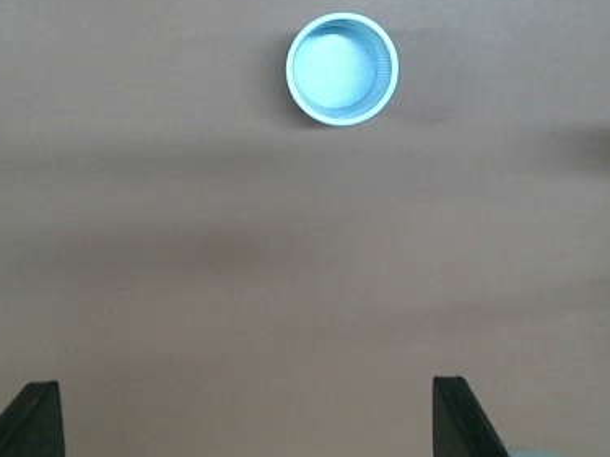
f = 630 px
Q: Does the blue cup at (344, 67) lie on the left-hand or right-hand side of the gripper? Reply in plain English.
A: It's right for the blue cup at (344, 67).
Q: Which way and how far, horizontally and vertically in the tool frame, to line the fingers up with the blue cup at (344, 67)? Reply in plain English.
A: It's 65 millimeters right and 96 millimeters up in the gripper's frame.
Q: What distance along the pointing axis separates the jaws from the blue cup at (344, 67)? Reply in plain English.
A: About 434 millimeters along the axis.
